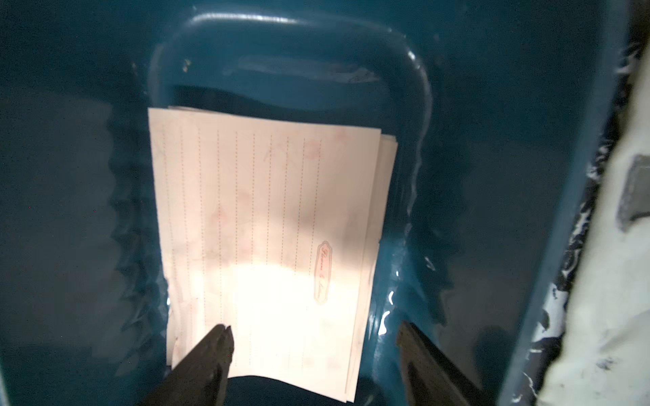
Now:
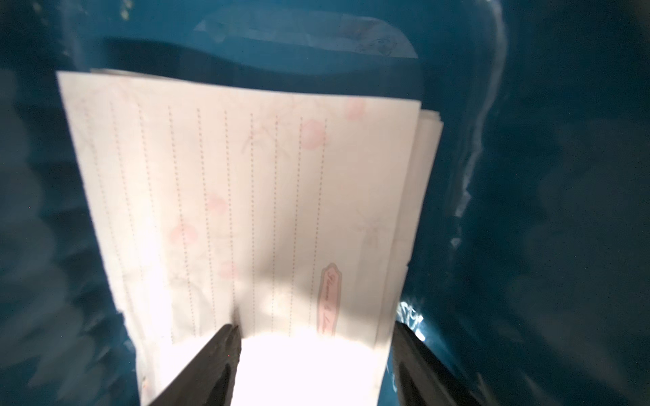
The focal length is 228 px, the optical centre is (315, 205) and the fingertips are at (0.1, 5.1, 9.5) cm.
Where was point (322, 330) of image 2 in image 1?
[318, 291]
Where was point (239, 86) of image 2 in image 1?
[264, 117]
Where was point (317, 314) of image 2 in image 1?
[314, 278]
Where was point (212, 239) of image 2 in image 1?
[239, 223]
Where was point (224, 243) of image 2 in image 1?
[247, 226]
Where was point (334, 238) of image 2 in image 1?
[327, 221]
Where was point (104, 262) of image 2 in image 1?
[160, 239]
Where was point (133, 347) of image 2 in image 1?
[170, 309]
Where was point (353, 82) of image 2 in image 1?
[338, 115]
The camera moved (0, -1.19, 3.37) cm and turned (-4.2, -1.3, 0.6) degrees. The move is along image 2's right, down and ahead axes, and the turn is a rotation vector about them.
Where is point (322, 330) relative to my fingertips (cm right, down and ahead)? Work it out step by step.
In image 1: (318, 291)
Lens distortion: small
With the camera's turn undone = (318, 291) rotated by (4.2, 1.3, -0.6) degrees = (324, 272)
Shift in y = 272 − 330 = -58 px
Pixels from centre = 272 − 205 = 67 px
Depth = (focal length × move down − pixels from centre × move ahead) / shift = (228 × (-1.19) − 67 × 3.37) / (-58) = (-271.32 − 225.79) / (-58) = -497.11 / (-58) = 8.6 cm
Right of the camera ≈ 0.3 cm
Down from the camera ≈ 4.4 cm
From the fingertips = (right, down, depth) − fingertips = (0.3, 4.4, 8.6) − (0.1, 5.1, 9.5) = (0.2, -0.7, -0.9) cm
If I closed now, would that point be between the fingertips? maybe
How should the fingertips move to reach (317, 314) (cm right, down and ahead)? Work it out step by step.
In image 1: (314, 278)
Lens distortion: small
With the camera's turn undone = (314, 278) rotated by (4.2, 1.3, -0.6) degrees = (320, 260)
Shift in y = 260 − 314 = -54 px
Pixels from centre = 260 − 205 = 55 px
Depth = (focal length × move down − pixels from centre × move ahead) / shift = (228 × (-1.19) − 55 × 3.37) / (-54) = (-271.32 − 185.35) / (-54) = -456.67 / (-54) = 8.5 cm
Right of the camera ≈ 0.1 cm
Down from the camera ≈ 3.8 cm
From the fingertips = (right, down, depth) − fingertips = (0.1, 3.8, 8.5) − (0.1, 5.1, 9.5) = (0.0, -1.3, -1.0) cm
If I closed now, would that point be between the fingertips? maybe
